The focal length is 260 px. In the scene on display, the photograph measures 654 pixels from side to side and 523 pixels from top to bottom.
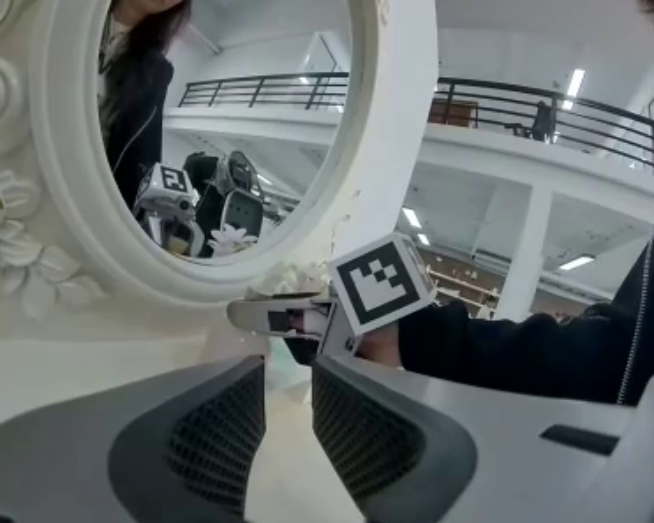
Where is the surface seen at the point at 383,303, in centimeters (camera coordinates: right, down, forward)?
(4.4, 3.3, 20.7)

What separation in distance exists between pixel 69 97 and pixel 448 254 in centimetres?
572.6

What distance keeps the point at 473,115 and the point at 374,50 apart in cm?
324.1

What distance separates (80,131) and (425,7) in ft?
3.49

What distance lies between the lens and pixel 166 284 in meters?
0.24

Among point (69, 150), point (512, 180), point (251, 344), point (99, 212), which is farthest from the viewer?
point (512, 180)

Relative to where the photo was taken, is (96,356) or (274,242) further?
(274,242)

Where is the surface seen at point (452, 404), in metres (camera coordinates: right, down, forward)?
(0.036, 0.042, 0.071)

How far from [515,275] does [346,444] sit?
2769 millimetres

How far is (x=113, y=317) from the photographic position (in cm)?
21.1

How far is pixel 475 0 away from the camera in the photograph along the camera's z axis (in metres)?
2.62

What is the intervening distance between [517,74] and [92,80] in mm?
5858

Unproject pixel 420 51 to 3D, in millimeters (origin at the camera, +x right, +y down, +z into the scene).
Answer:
(324, -673, 691)

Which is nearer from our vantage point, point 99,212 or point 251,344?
point 99,212

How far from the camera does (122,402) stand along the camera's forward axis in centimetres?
6.1

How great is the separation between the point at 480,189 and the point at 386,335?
3405mm

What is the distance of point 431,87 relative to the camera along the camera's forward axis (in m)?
1.00

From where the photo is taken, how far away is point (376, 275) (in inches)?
8.28

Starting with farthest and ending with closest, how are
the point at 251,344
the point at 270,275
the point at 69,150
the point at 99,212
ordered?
the point at 270,275 → the point at 251,344 → the point at 99,212 → the point at 69,150

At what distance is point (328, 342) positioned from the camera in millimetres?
218

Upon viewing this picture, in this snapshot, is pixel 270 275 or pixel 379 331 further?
pixel 270 275

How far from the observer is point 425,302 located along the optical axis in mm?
201

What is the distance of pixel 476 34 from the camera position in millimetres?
3182
